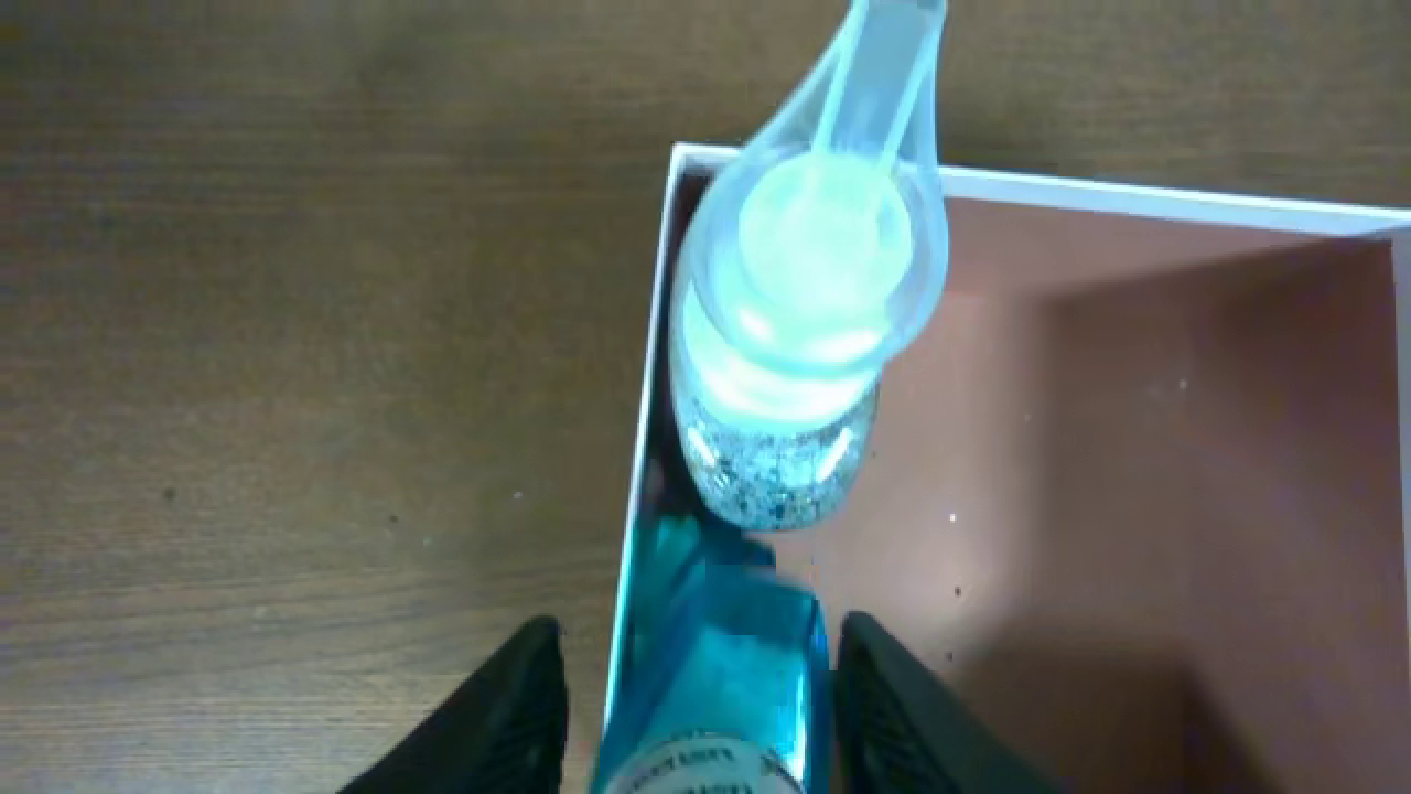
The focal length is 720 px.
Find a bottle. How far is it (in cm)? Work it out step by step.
Pixel: (816, 245)
Endpoints: (703, 199), (933, 306)
Apparent size = √((933 - 703)² + (306 - 199)²) = 254 px
True size ≈ 3.6 cm
Depth = focal length · true size / apparent size = 720 · 3.6 / 254 = 10.2 cm
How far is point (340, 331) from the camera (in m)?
0.27
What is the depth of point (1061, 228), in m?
0.20
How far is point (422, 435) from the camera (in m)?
0.26
